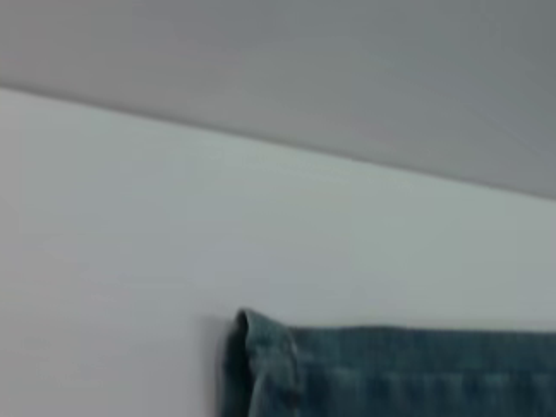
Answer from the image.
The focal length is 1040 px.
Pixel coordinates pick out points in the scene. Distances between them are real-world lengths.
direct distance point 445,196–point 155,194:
11.7 cm
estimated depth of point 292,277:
36.0 cm
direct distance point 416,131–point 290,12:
7.6 cm
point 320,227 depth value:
37.9 cm
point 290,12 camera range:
34.4 cm
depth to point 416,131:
39.2 cm
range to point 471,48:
35.8 cm
